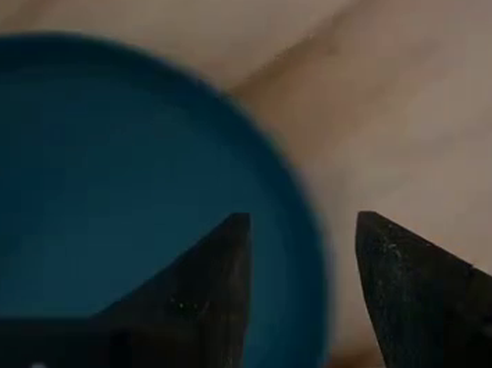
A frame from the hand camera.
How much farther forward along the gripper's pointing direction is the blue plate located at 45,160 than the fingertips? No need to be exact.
7 cm.

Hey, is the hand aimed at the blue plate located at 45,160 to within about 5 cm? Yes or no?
No.

